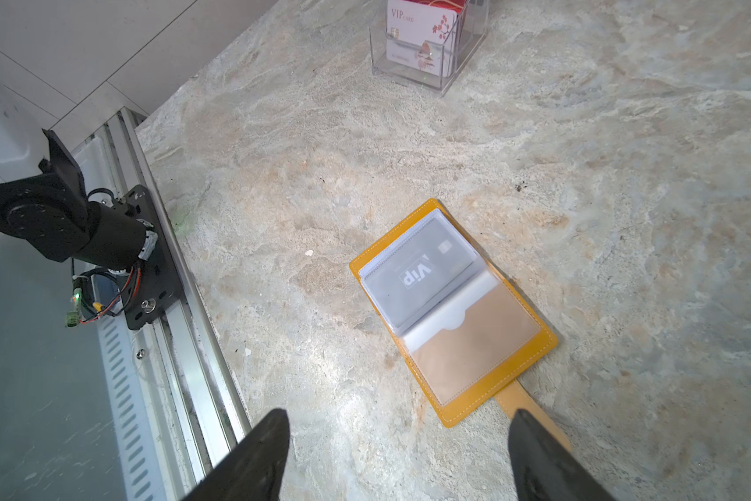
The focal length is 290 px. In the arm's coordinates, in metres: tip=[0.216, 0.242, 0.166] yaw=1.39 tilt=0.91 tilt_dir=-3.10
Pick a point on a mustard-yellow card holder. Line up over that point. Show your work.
Mustard-yellow card holder: at (478, 353)
Going straight down, the gripper lands at: (442, 409)
Offset right in the image: about 0.032 m
Offset up in the image: about 0.037 m
Image right, in the arm's axes = (cos(yaw), sin(yaw)) = (cos(1.39), sin(1.39)) = (0.180, 0.984)
Image up, in the arm's axes = (-sin(yaw), cos(yaw)) = (-0.984, 0.180)
Move = offset right * image right + offset up * image up = 0.032 * (0.180, 0.984) + 0.037 * (-0.984, 0.180) = (-0.031, 0.038) m
Target = tip + move = (0.216, 0.242) + (-0.031, 0.038) = (0.185, 0.280) m
Distance to move = sqrt((-0.031)^2 + 0.038^2) = 0.049 m
Lined up before the move (within 0.02 m)? 0.049 >= 0.02, so no
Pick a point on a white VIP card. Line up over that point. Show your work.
White VIP card: at (419, 35)
Going straight down, the gripper lands at: (442, 409)
Offset right in the image: about 0.005 m (as if seen from straight overhead; perspective puts the point's pixel left of the landing spot)
Offset up in the image: about 0.349 m
Image right, in the arm's axes = (cos(yaw), sin(yaw)) = (cos(1.39), sin(1.39)) = (0.180, 0.984)
Image up, in the arm's axes = (-sin(yaw), cos(yaw)) = (-0.984, 0.180)
Move = offset right * image right + offset up * image up = 0.005 * (0.180, 0.984) + 0.349 * (-0.984, 0.180) = (-0.343, 0.068) m
Target = tip + move = (0.216, 0.242) + (-0.343, 0.068) = (-0.127, 0.310) m
Distance to move = sqrt((-0.343)^2 + 0.068^2) = 0.350 m
Lined up before the move (within 0.02 m)? 0.350 >= 0.02, so no
